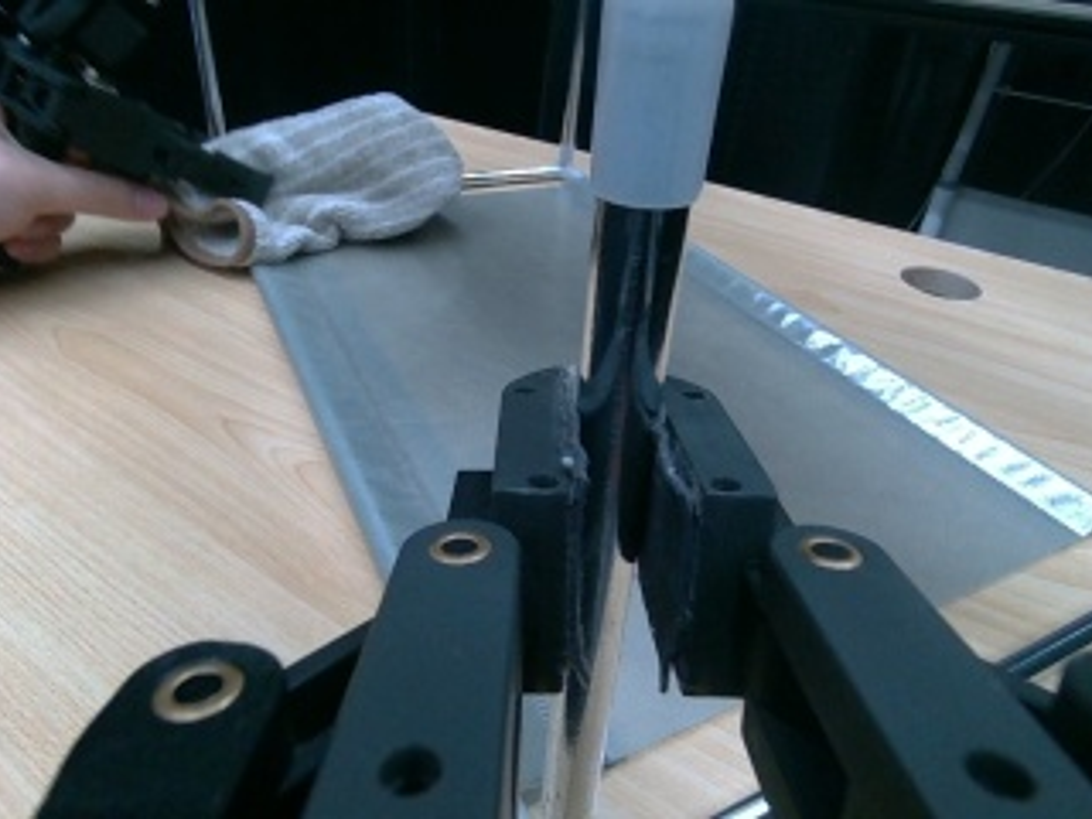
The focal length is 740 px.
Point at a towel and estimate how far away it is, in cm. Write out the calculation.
Pixel: (360, 158)
Endpoints: (170, 218), (451, 148)
Apparent size = √((451 - 170)² + (218 - 148)²) = 290 px
True size ≈ 17.4 cm
Distance = focal length · true size / apparent size = 740 · 17.4 / 290 = 44.4 cm
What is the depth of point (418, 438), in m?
0.308
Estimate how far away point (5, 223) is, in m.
0.357
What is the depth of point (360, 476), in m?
0.287
